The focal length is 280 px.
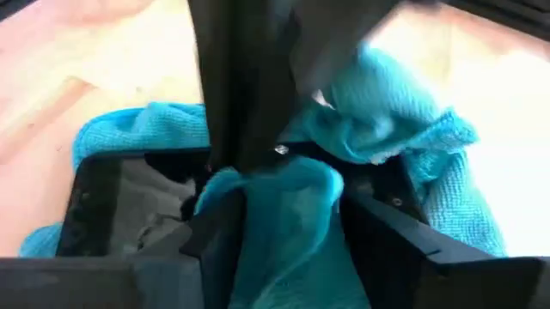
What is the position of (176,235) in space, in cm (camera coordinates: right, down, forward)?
(-2.3, 1.9, 6.7)

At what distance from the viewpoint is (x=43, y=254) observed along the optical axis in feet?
0.360

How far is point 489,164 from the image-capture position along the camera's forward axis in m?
0.183

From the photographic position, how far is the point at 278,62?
6.9 centimetres

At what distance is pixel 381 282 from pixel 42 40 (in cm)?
22.5

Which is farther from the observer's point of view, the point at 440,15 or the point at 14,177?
the point at 440,15

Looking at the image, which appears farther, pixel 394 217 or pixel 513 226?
pixel 513 226

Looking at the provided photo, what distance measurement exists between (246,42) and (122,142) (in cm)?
9.3

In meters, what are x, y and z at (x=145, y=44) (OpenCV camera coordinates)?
(-0.085, -0.074, 0.185)

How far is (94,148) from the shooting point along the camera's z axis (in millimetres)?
129

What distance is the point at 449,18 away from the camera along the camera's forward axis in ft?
0.885

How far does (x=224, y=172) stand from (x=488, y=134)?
19.9 centimetres

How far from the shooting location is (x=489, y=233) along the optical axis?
11.7 centimetres

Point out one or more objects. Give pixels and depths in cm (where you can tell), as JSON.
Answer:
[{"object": "cloth", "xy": [284, 202]}, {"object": "dark screen", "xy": [129, 202], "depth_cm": 11.6}]

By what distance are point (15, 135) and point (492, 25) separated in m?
0.395

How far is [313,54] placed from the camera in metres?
0.065

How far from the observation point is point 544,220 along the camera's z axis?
0.550 ft

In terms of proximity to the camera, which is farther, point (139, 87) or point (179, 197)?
point (139, 87)
